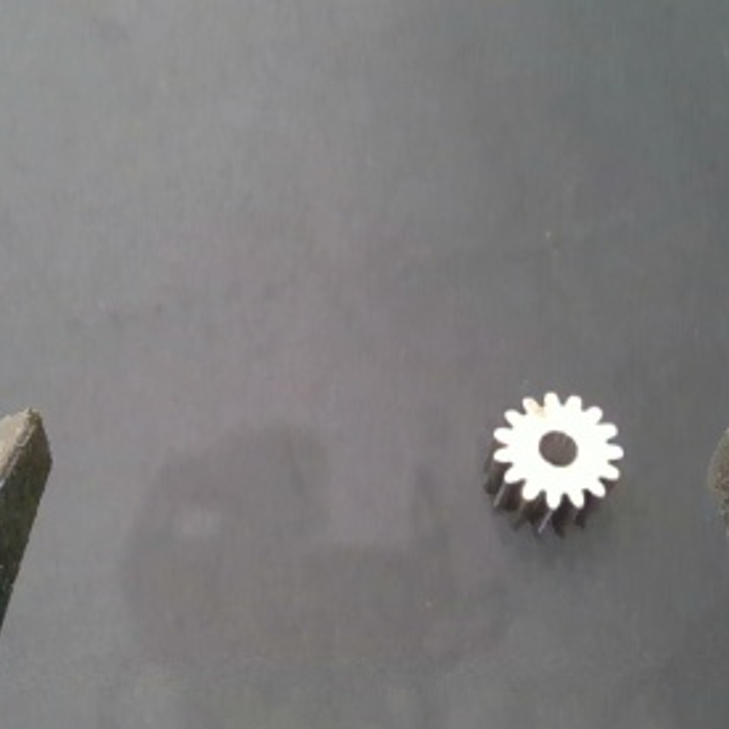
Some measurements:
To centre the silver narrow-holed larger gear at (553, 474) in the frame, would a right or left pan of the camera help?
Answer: right
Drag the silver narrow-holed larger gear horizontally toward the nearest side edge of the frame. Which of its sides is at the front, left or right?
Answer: right
